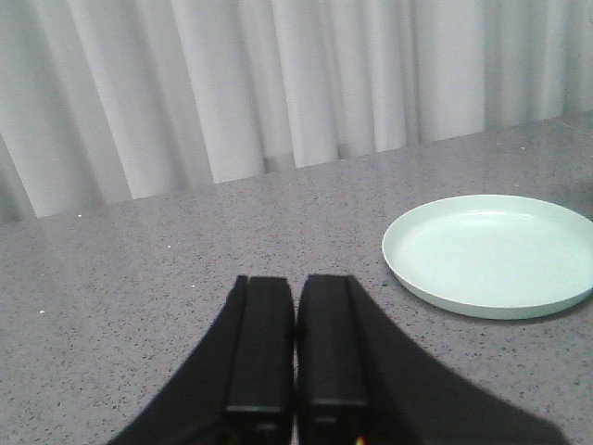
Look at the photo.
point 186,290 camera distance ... 456 millimetres
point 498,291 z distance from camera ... 370 millimetres
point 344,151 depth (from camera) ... 753 millimetres
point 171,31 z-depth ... 647 millimetres
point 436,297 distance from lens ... 352 millimetres
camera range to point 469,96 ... 697 millimetres
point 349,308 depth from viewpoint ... 100 millimetres
